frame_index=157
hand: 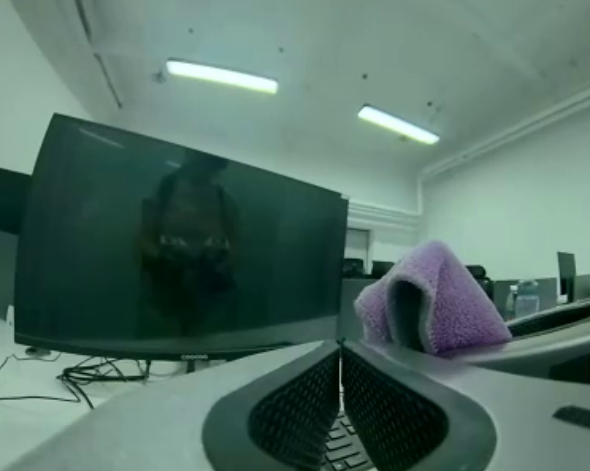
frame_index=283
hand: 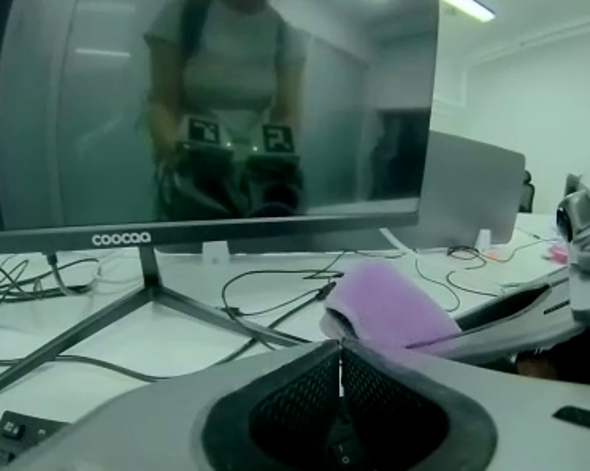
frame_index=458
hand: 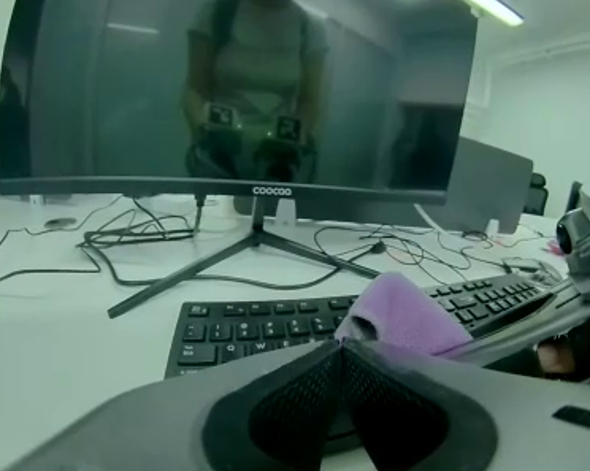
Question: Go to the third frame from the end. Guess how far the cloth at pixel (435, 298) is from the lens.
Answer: About 8.2 centimetres.

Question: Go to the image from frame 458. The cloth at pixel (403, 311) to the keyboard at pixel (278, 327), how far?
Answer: About 9.3 centimetres.

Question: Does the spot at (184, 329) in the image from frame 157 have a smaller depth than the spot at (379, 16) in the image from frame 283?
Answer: No.

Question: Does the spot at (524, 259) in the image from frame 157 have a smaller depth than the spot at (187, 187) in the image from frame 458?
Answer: No.

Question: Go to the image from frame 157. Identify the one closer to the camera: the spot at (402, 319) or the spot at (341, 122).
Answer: The spot at (402, 319).

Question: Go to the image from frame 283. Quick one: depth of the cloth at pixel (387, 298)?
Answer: About 11.9 centimetres.

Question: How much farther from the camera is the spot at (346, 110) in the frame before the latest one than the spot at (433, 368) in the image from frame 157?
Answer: 13.0 centimetres.

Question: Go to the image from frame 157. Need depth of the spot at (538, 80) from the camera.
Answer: About 167.4 centimetres.

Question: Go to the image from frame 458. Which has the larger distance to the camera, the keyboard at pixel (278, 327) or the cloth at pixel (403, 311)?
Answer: The keyboard.

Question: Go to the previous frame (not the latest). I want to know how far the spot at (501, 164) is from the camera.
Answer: About 40.3 centimetres.

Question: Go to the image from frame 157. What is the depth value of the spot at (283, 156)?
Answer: About 368.0 centimetres.

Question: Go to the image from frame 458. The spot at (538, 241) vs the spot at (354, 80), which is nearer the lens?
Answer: The spot at (354, 80).

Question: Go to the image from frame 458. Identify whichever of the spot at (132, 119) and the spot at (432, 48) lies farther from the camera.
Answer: The spot at (432, 48).

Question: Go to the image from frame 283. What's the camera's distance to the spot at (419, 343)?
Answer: About 10.6 centimetres.

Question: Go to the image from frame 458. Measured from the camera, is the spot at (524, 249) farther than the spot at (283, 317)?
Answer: Yes.

